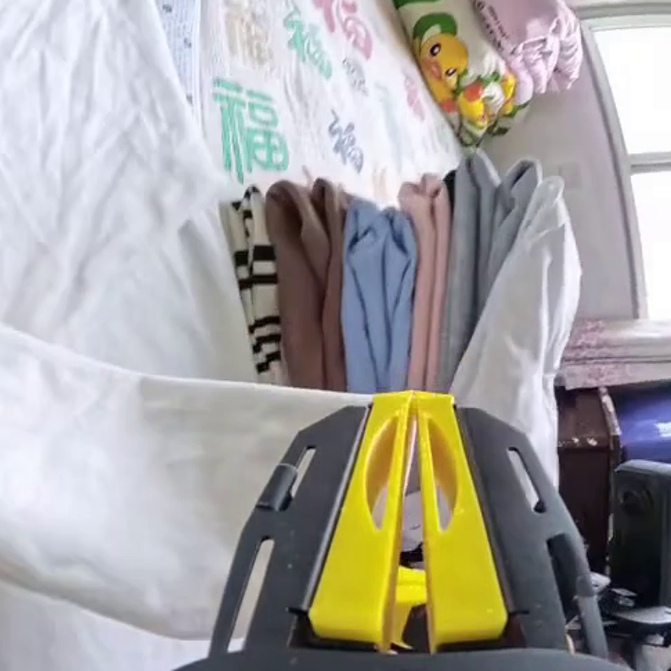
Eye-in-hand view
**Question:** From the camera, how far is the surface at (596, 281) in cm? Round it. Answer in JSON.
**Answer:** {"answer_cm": 119}

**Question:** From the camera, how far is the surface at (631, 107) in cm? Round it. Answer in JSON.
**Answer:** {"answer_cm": 118}

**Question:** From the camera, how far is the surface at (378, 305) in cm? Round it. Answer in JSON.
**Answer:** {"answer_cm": 34}

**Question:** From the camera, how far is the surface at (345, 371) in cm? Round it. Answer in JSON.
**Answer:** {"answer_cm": 34}

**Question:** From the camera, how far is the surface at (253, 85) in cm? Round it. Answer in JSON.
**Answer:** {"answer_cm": 34}

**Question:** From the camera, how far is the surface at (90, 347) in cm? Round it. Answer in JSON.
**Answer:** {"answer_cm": 18}

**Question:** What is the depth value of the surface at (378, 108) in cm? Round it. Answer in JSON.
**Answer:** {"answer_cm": 58}

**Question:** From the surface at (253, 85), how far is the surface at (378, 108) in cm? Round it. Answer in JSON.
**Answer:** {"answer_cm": 31}

